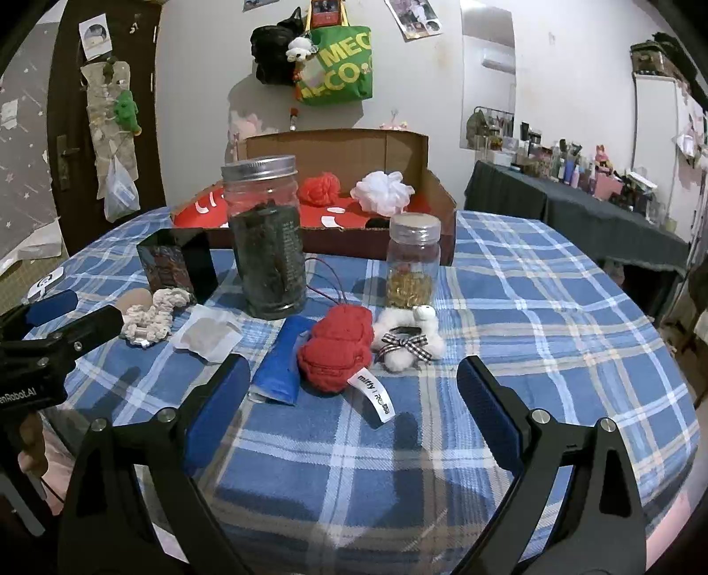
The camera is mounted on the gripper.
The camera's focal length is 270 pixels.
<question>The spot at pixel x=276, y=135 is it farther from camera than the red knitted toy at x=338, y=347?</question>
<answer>Yep.</answer>
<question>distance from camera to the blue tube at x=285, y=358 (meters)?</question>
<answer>The range from the camera to the blue tube at x=285, y=358 is 0.170 meters.</answer>
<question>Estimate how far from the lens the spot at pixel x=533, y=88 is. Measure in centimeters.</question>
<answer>The camera is separated from the spot at pixel x=533, y=88 by 91.3 centimeters.</answer>
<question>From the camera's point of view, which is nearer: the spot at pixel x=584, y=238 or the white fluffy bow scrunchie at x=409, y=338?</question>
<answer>In the depth comparison of the spot at pixel x=584, y=238 and the white fluffy bow scrunchie at x=409, y=338, the closer one is the white fluffy bow scrunchie at x=409, y=338.</answer>
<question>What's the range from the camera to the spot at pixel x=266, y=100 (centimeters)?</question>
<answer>The range from the camera to the spot at pixel x=266, y=100 is 112.6 centimeters.</answer>
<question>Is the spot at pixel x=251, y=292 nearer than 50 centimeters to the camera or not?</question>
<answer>Yep.</answer>
